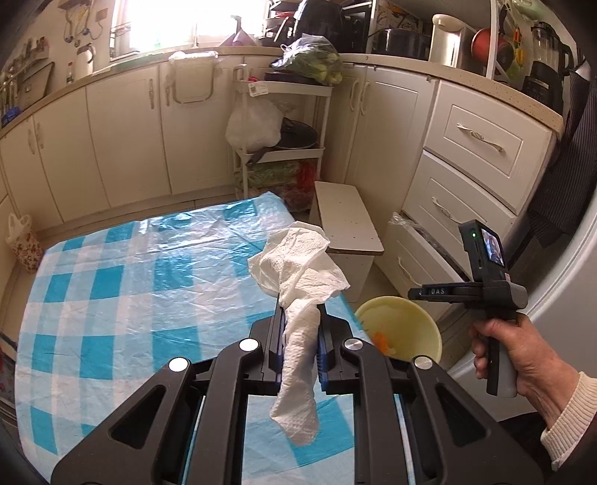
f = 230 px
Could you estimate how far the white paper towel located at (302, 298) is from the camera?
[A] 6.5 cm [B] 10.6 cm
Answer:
[B]
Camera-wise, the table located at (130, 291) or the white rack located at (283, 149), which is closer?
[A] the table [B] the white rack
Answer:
[A]
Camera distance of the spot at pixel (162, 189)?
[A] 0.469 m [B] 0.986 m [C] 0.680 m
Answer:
[B]
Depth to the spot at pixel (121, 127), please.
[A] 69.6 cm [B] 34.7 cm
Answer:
[A]
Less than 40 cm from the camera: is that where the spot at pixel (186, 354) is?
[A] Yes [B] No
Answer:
[A]
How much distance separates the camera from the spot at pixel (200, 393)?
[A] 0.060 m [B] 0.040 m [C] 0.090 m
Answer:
[A]
